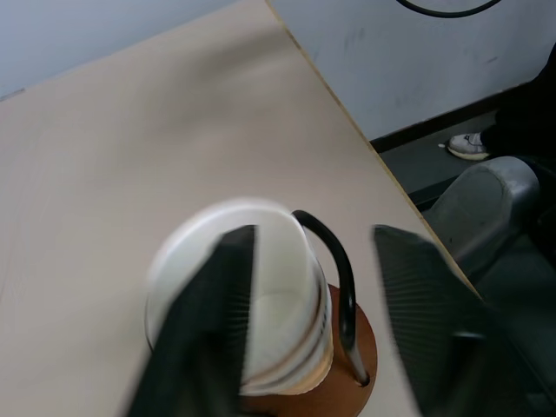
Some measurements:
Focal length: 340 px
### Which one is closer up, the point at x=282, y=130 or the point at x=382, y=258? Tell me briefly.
The point at x=382, y=258 is nearer.

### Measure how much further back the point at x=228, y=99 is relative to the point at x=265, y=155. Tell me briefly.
The point at x=228, y=99 is 6.6 centimeters farther back.

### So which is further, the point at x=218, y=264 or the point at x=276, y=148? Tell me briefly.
the point at x=276, y=148

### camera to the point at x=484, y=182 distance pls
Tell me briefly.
It's roughly 39.1 centimeters from the lens.

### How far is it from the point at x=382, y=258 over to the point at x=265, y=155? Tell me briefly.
About 27.5 centimeters apart.

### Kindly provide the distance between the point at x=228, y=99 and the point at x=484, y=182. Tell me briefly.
roughly 31.8 centimeters

